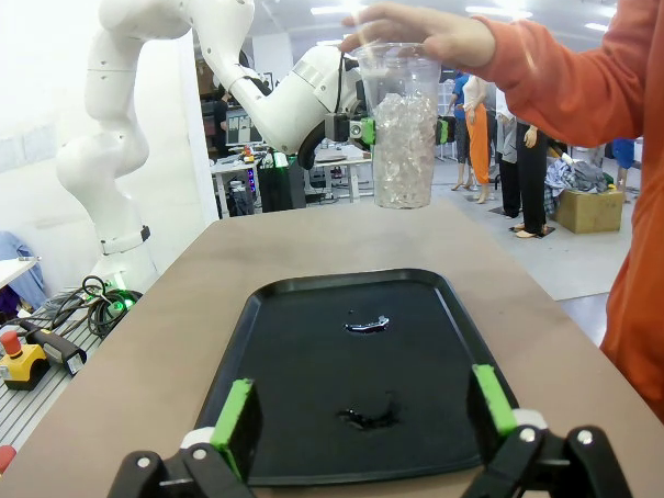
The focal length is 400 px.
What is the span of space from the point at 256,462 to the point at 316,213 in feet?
2.411

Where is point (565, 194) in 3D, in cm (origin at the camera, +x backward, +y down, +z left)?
(-299.3, -47.0, -198.9)

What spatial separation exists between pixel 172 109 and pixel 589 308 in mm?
2453

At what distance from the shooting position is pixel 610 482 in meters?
0.066

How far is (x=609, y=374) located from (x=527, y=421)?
0.881 feet

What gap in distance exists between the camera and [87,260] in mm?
1999

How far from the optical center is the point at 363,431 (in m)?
0.282

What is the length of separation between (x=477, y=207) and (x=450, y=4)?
8.851 feet

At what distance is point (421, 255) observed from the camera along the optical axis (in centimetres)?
62.0

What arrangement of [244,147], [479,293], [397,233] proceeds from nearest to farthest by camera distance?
[479,293], [397,233], [244,147]

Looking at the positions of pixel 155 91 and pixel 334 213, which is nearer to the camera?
pixel 334 213

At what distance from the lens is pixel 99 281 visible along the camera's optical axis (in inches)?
29.28

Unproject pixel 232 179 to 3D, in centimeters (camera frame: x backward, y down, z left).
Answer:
(-362.5, -65.4, 93.1)

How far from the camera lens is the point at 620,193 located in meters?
2.774

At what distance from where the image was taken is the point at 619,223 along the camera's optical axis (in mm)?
2877

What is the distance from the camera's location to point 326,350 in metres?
0.393

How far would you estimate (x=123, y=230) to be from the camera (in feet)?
2.549

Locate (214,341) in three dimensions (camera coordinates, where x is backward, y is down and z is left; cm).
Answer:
(-43.7, 10.6, 13.4)

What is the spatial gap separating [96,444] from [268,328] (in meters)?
0.231

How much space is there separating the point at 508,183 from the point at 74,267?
11.667 feet

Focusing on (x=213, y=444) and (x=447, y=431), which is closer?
(x=213, y=444)

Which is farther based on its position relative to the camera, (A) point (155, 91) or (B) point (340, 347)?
(A) point (155, 91)

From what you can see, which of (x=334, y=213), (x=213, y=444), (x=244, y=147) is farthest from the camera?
(x=244, y=147)
